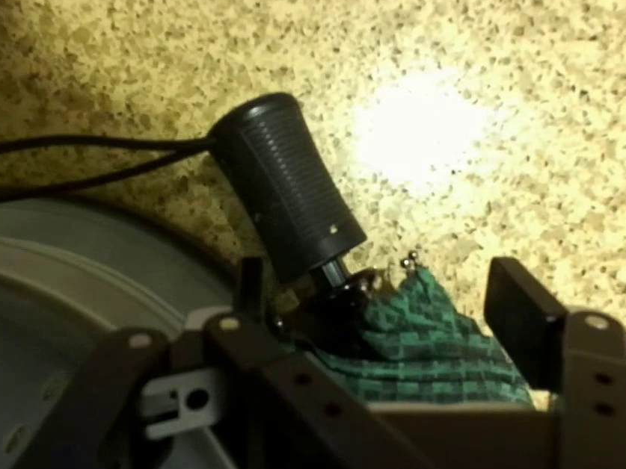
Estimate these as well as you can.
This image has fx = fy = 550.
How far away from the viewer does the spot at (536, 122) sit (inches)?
The depth is 8.4 in.
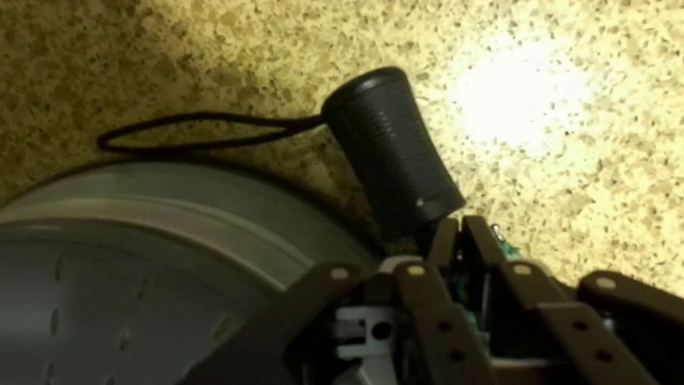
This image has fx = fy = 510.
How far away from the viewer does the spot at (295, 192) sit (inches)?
The depth is 8.4 in.
